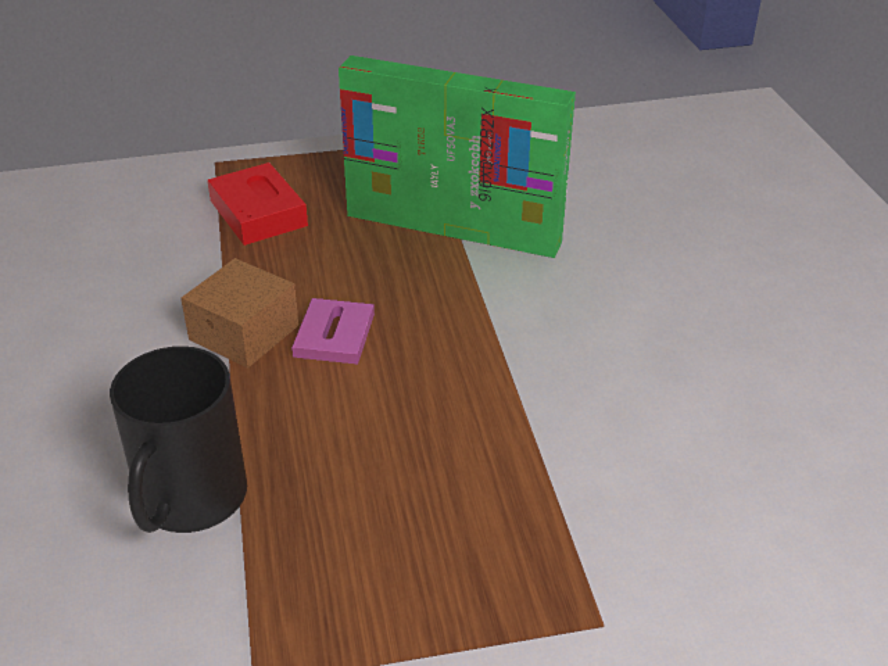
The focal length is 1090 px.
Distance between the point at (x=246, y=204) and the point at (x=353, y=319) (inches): 8.3 in
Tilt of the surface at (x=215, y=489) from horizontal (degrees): 90°
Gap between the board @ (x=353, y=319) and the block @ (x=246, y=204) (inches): 5.1 in
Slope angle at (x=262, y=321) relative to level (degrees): 90°
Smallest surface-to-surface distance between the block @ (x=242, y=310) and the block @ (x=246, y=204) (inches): 3.6 in
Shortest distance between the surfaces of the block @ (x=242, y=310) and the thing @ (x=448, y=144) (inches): 6.8 in
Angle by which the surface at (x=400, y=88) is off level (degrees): 90°
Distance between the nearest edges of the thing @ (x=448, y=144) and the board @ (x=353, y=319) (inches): 5.7 in
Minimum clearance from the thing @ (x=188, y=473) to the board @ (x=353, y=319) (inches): 5.2 in
